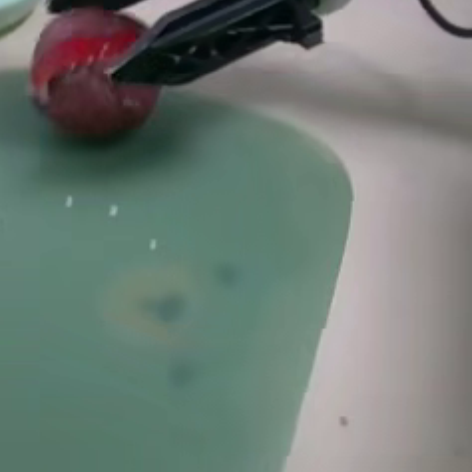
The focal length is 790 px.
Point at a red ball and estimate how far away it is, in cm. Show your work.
Position in the image: (80, 46)
Edges: (77, 11), (105, 138)
Size in the image = √((105 − 77)² + (138 − 11)²) = 130 px
Physical size ≈ 5.3 cm
Distance = focal length × physical size / size in the image = 790 × 5.3 / 130 = 32.2 cm
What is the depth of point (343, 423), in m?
0.254
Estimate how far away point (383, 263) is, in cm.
31.7
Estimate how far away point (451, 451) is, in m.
0.250
